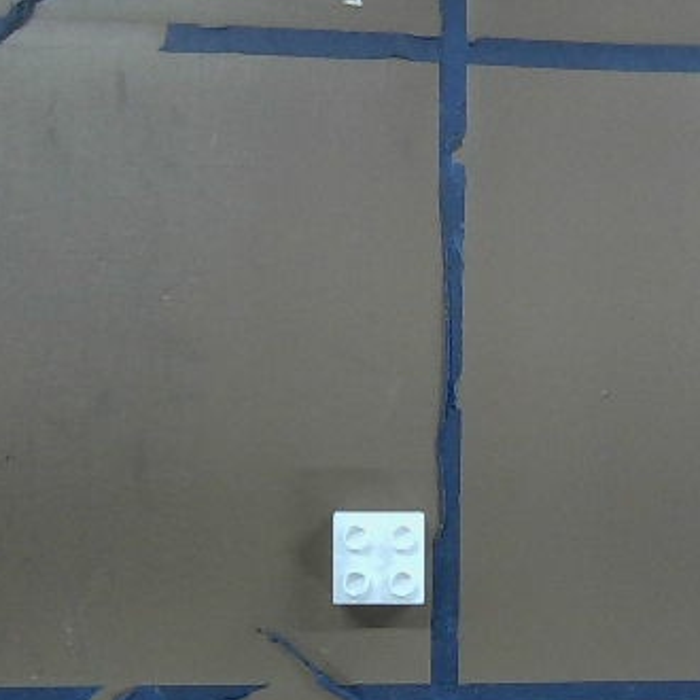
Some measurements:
Question: is the white block thinner than 0.01 m across
(A) Yes
(B) No
Answer: (B) No

